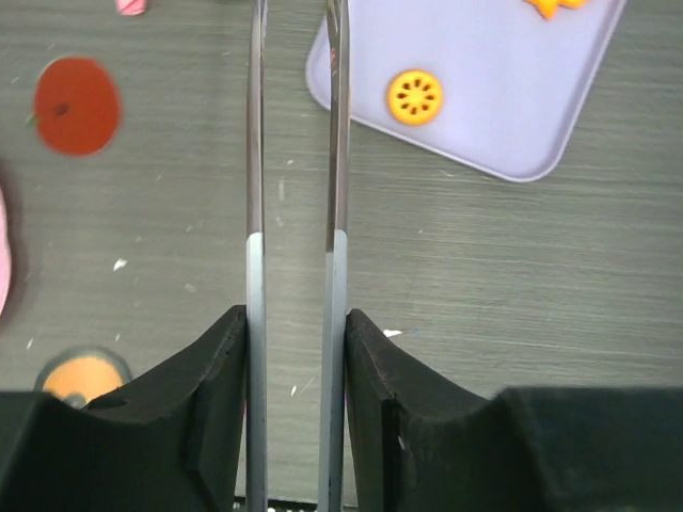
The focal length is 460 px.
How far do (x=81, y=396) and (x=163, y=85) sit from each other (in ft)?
0.912

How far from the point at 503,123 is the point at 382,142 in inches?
4.00

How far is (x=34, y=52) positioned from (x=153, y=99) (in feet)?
0.368

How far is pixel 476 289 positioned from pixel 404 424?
1.166 ft

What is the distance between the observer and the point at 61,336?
0.380 m

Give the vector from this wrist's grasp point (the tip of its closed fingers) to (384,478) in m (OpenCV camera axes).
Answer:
(0.022, 0.016, -0.073)

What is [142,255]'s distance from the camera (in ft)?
1.260

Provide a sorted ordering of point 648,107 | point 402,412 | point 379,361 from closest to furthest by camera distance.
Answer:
point 402,412
point 379,361
point 648,107

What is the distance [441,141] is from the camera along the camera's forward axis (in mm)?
395

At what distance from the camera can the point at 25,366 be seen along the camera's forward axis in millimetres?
378

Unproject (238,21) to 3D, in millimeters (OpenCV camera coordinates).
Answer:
(-88, -200, 388)

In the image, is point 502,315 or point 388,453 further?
point 502,315

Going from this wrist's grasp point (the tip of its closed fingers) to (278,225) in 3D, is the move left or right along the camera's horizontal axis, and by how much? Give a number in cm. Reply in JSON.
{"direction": "left", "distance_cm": 3.9}

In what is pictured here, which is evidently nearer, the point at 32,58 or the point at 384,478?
the point at 384,478

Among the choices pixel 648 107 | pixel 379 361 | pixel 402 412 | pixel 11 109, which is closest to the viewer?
pixel 402 412

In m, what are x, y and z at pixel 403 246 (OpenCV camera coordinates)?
(0.052, -0.008, 0.397)

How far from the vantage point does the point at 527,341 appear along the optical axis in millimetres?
404

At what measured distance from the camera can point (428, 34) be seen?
394mm

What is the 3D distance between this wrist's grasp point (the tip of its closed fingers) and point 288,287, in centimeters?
24.5

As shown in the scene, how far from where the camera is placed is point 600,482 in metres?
0.031

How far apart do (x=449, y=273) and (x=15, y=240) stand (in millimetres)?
376

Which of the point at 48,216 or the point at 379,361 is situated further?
the point at 48,216

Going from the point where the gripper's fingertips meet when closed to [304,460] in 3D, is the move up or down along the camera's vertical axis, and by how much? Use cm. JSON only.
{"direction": "down", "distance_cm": 15.6}

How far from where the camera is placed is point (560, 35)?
400 mm

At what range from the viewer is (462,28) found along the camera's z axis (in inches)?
15.57

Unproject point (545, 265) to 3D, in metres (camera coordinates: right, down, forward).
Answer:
(0.172, 0.008, 0.404)

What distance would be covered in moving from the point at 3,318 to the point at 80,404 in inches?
4.00
